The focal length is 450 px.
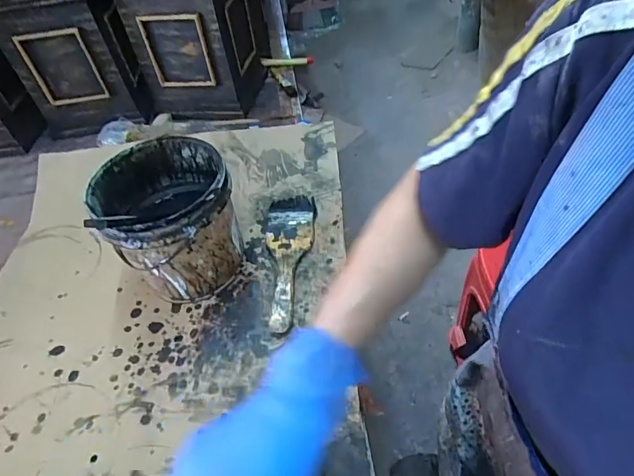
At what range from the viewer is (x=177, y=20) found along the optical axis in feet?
2.783

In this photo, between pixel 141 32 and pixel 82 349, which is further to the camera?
pixel 141 32

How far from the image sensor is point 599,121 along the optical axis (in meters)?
0.182

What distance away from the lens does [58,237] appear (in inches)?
30.69

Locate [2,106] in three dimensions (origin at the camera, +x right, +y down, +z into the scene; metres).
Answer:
(-0.633, -0.265, 0.933)

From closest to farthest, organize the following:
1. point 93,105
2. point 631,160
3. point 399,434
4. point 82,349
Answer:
1. point 631,160
2. point 82,349
3. point 93,105
4. point 399,434

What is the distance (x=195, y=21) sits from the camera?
2.769ft

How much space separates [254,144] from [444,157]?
1.849ft

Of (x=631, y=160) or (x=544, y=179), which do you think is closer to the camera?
(x=631, y=160)

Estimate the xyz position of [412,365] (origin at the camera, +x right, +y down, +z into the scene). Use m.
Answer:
(0.270, 0.361, 1.253)

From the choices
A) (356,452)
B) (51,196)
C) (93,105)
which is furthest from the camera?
(93,105)

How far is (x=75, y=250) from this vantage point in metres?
0.746

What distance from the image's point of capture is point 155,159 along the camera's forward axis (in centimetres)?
66.9

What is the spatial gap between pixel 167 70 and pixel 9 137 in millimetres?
351

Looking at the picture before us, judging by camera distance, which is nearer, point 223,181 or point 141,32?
point 223,181

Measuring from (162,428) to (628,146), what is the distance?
54.0cm

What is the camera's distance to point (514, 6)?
1.270 m

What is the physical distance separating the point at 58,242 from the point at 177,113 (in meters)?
0.378

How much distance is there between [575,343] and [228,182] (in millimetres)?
504

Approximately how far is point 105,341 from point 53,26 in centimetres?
60.3

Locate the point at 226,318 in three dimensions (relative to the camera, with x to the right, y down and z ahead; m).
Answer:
(-0.125, 0.112, 0.627)

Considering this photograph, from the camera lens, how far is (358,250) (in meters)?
0.344

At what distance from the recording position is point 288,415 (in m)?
0.253
